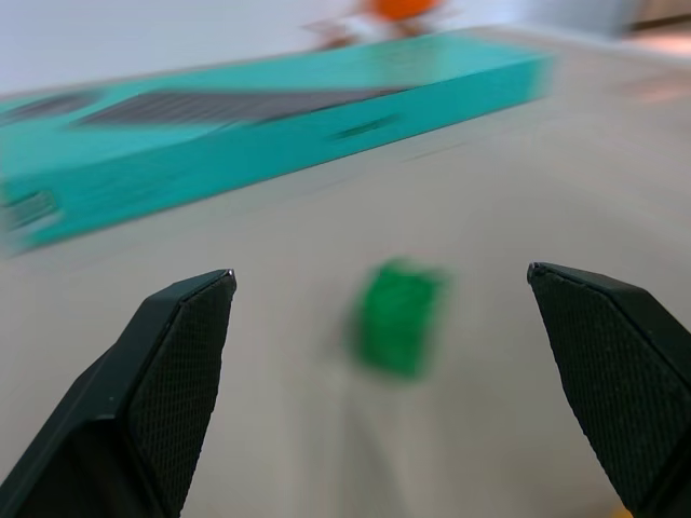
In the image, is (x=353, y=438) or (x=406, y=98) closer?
(x=353, y=438)

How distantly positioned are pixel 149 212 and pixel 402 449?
0.226 m

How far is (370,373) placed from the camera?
172 millimetres

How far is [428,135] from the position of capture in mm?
359

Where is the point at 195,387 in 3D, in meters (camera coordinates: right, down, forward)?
(-0.027, 0.023, 0.075)

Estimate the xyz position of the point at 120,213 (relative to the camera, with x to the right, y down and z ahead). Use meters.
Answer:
(-0.147, -0.031, 0.276)

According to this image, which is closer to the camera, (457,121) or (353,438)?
(353,438)

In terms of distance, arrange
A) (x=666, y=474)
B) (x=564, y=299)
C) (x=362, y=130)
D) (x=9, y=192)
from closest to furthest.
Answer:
(x=666, y=474) → (x=564, y=299) → (x=9, y=192) → (x=362, y=130)

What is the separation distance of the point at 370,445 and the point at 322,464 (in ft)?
0.061

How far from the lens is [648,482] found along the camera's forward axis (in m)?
0.063

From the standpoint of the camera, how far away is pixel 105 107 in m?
0.327

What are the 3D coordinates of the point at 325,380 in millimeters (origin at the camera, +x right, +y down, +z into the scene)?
(-8, 48, 170)

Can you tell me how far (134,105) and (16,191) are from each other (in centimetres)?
12.3

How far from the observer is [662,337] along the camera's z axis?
6.4 cm

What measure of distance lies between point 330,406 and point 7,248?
22.6 cm

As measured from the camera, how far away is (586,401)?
0.079 metres

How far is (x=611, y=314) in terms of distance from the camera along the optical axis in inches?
2.82

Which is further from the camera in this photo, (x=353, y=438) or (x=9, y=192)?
(x=9, y=192)

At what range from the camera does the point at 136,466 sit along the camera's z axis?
0.058 m

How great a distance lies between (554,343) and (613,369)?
2.1cm

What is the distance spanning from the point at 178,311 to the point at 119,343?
0.035 ft

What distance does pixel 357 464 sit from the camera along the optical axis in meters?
0.148

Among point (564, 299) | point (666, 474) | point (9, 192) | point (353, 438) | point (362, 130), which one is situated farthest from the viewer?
point (362, 130)
